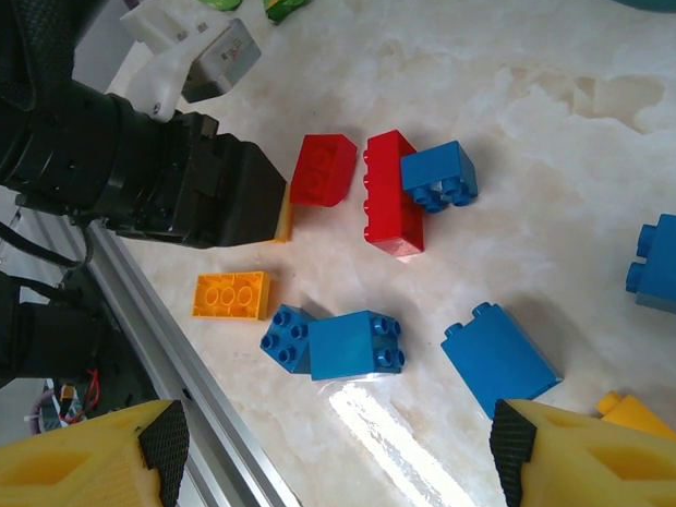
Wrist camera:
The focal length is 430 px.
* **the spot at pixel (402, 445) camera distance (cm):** 22.3
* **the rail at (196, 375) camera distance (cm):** 32.5
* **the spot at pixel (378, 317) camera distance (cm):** 22.2
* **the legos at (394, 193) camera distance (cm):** 22.8
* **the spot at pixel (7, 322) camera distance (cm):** 31.2
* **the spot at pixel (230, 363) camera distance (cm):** 30.3
